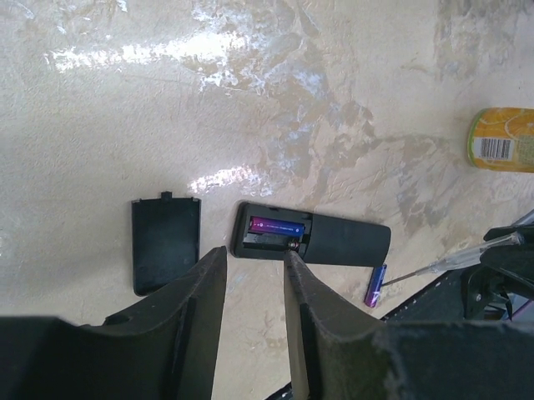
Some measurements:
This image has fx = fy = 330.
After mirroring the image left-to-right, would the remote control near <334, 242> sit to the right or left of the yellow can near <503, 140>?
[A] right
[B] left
[A] right

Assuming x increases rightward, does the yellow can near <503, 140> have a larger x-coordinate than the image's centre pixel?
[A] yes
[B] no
[A] yes

